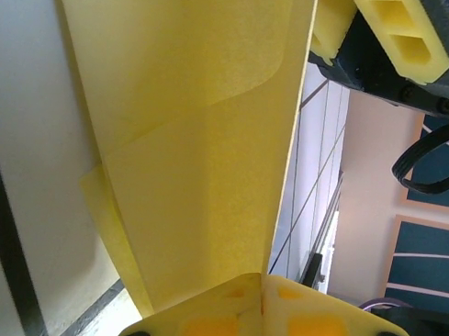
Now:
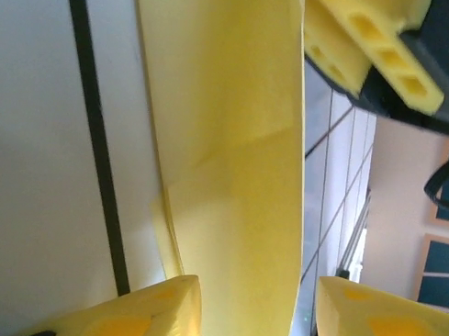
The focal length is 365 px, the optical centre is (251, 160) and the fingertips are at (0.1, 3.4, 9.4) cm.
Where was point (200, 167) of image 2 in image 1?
[151, 132]
